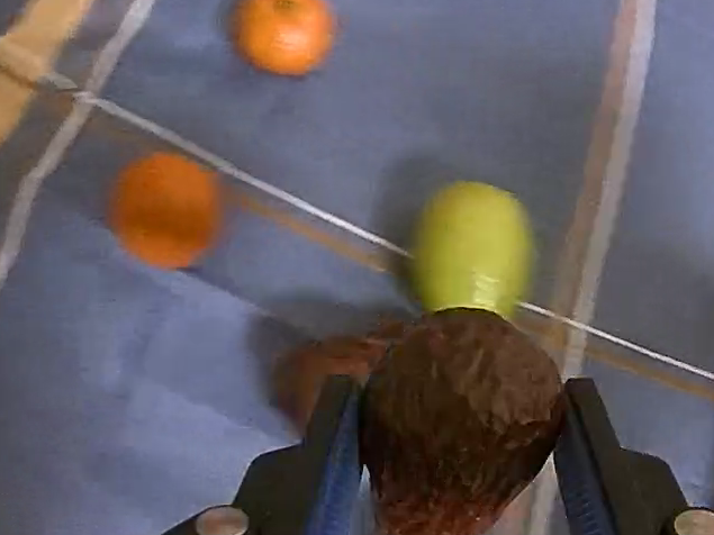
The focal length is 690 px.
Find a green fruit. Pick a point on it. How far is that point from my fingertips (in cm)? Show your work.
Where the fingertips would meet: at (448, 390), depth: about 13.1 cm
Green fruit: at (473, 245), depth: about 21.3 cm
Ahead = object depth - fingertip depth = 21.3 - 13.1 = 8.2 cm
Right of the fingertips: about 0.8 cm
Down from the fingertips: about -2.4 cm
Straight-line distance = sqrt(ahead^2 + right^2 + down^2) = sqrt(8.2^2 + 0.8^2 + (-2.4)^2) = 8.6 cm
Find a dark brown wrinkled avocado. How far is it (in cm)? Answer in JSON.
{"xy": [461, 417], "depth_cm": 9.9}
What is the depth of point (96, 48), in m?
0.230
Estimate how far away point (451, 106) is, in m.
0.267
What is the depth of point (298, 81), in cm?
25.1
